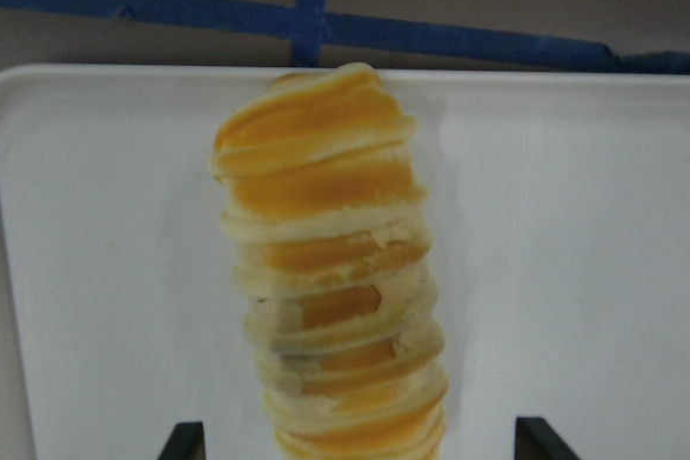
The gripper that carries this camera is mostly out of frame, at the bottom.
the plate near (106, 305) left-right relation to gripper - left
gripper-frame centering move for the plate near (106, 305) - 9.1 centimeters left and 2.9 centimeters up
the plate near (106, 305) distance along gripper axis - 4.7 centimeters
